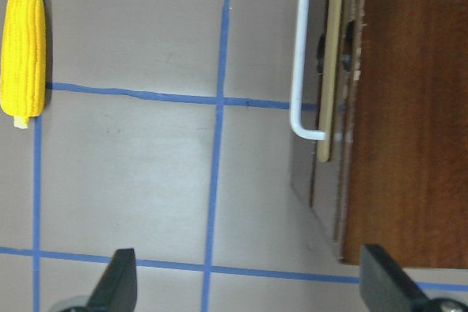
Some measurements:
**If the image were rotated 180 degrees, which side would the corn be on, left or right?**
right

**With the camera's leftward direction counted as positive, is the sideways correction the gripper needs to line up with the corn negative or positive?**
positive

